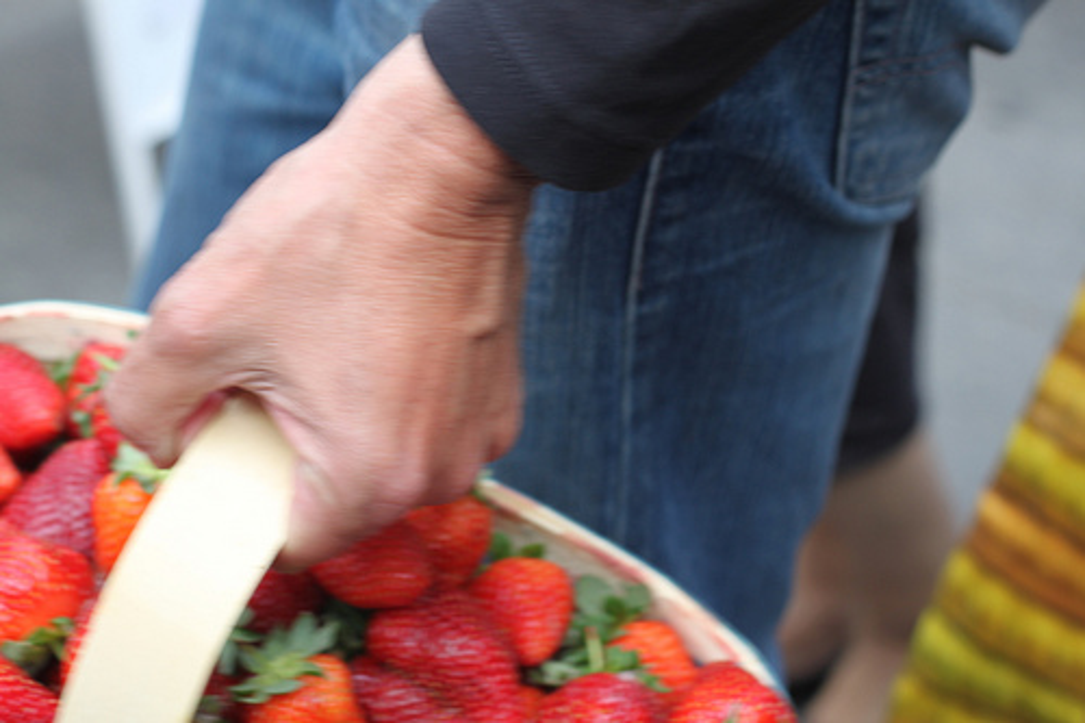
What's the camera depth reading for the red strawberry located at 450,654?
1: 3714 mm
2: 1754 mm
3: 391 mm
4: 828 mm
3
